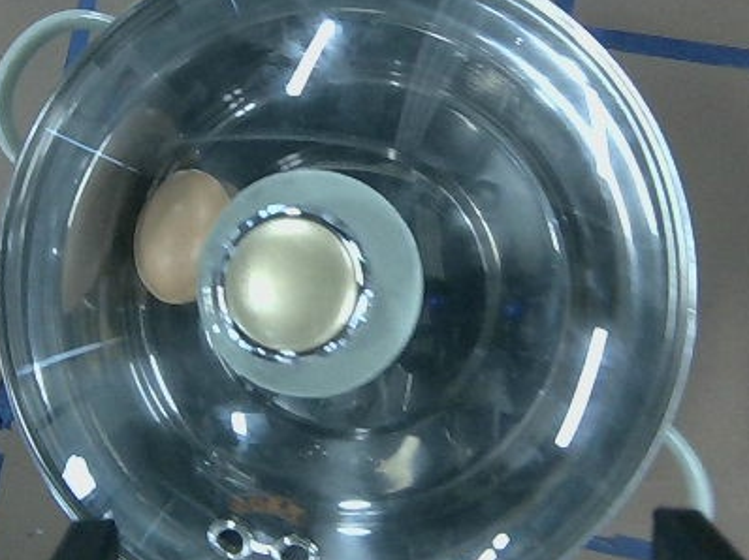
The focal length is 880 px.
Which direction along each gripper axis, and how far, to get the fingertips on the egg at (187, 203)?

left by 6.7 centimeters, up by 4.0 centimeters, forward by 21.9 centimeters

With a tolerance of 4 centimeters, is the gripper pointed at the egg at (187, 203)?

nope

